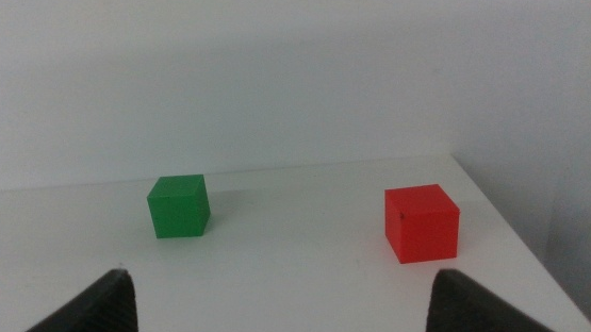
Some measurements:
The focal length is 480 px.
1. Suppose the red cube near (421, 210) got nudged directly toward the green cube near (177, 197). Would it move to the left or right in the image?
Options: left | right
left
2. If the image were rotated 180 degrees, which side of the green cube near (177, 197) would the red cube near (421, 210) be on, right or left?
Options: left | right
left
